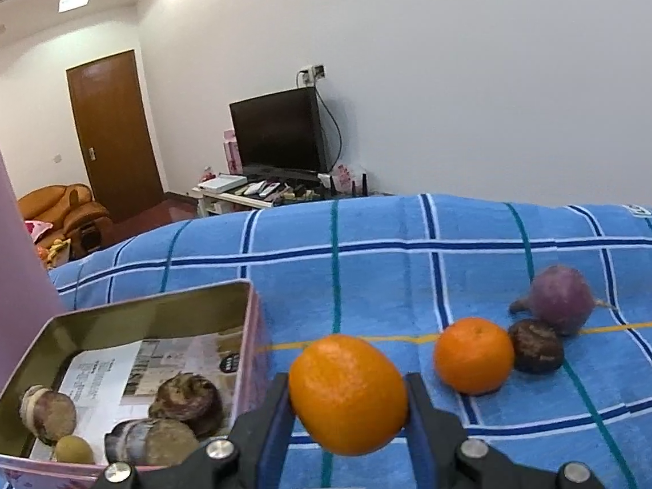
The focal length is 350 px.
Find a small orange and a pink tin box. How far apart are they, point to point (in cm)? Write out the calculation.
Small orange: at (349, 395), depth ≈ 9.6 cm
Pink tin box: at (225, 308), depth ≈ 25.3 cm
Gap in the image plane ≈ 9.5 cm
Depth gap = 25.3 − 9.6 = 15.7 cm
Straight-line distance = √(gap in the image plane² + depth gap²) = √(9.5² + 15.7²) = 18.4 cm
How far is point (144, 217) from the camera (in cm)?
342.9
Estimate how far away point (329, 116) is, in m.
1.605
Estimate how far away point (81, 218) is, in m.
2.353
